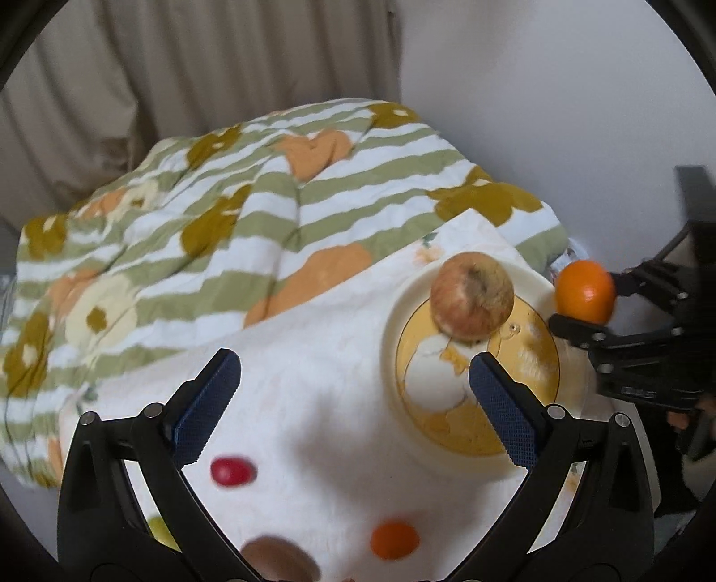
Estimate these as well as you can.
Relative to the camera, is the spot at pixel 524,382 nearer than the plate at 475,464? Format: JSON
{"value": false}

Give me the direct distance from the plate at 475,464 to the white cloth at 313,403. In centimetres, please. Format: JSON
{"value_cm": 14.0}

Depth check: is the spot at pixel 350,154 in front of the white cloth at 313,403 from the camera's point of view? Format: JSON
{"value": false}

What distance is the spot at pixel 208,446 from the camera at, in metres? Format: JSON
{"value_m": 0.184}

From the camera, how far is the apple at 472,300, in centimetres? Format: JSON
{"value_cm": 18.4}

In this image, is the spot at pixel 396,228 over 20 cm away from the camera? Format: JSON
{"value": true}

